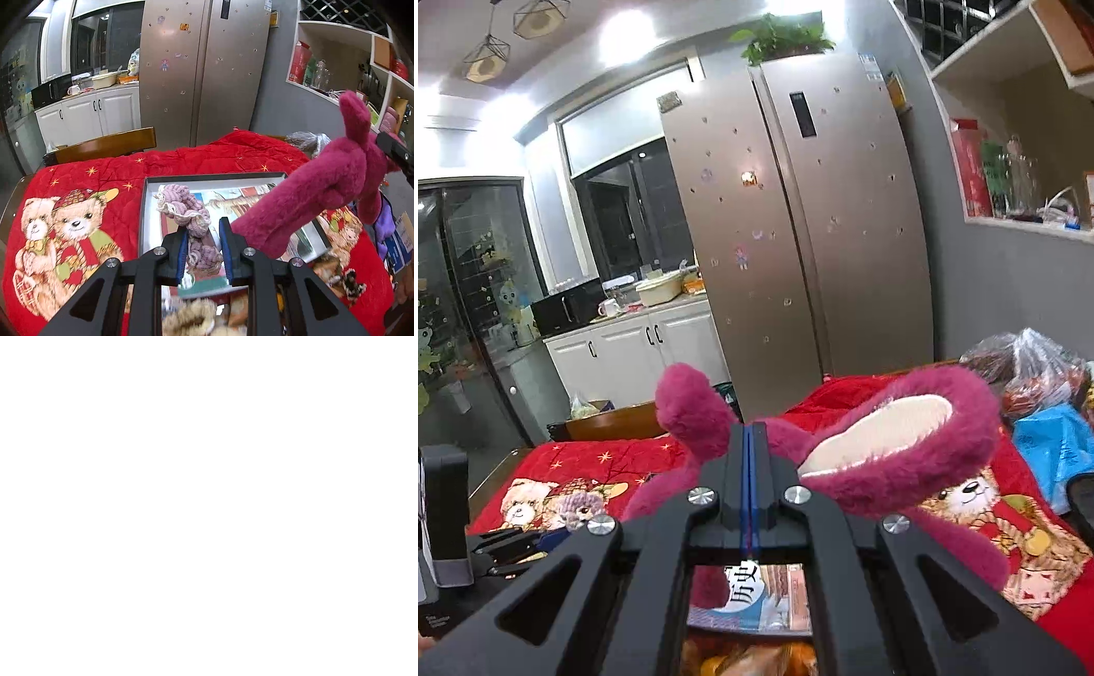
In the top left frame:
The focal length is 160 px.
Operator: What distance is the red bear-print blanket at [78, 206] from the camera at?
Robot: Approximately 24.7 cm
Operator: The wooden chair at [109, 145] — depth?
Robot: Approximately 46.9 cm
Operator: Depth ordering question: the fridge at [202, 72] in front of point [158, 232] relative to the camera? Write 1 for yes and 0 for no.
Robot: 0
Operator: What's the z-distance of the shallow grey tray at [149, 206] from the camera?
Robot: Approximately 26.7 cm
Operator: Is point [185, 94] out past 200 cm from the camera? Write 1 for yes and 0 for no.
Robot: 0
